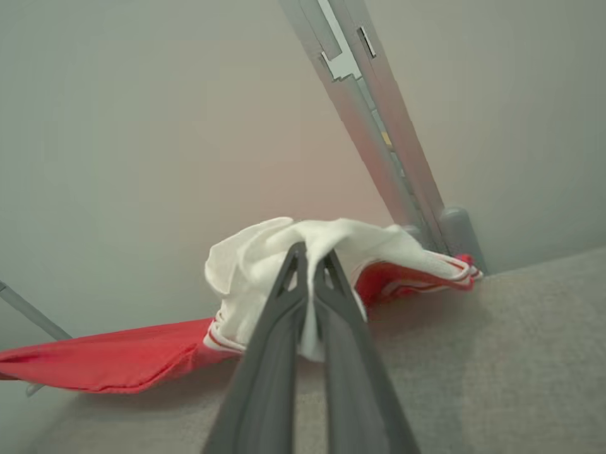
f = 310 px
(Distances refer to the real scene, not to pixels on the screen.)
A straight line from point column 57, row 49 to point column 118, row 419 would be 19.3 inches long.
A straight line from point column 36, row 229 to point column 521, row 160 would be 35.6 inches long.
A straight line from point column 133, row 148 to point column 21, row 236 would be 17.6 inches long.
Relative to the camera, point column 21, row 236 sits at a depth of 27.1 inches.
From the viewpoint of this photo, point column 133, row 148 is 19.5 inches away.
